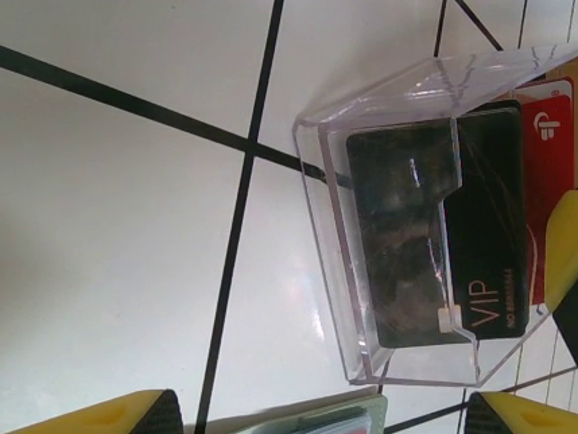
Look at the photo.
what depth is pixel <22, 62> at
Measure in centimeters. 10.6 centimeters.
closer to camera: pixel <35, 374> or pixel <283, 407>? Pixel <35, 374>.
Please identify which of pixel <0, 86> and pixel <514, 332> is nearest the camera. Pixel <0, 86>.
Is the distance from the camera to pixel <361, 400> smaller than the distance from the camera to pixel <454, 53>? Yes.
